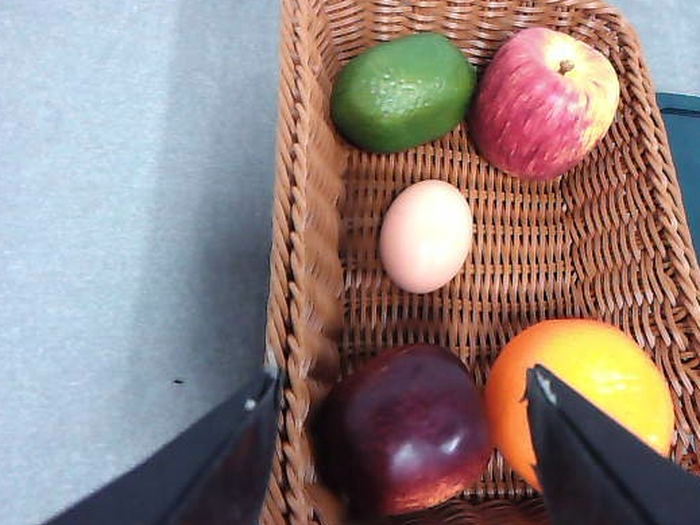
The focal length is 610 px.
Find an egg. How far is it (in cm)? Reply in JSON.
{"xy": [426, 231], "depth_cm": 28.4}
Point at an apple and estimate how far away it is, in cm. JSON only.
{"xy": [549, 91], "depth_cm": 29.3}
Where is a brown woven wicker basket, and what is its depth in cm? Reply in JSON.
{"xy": [588, 244], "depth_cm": 33.3}
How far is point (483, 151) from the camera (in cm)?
33.7
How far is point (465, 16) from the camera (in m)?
0.345
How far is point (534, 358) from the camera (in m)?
0.256
